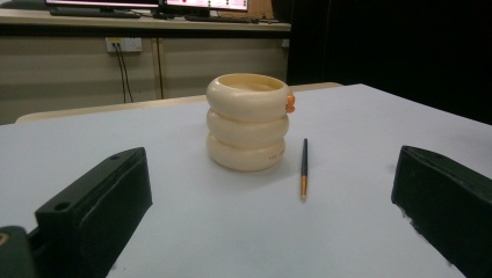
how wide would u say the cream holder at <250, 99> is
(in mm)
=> 95 mm.
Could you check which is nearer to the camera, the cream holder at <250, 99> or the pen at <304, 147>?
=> The cream holder.
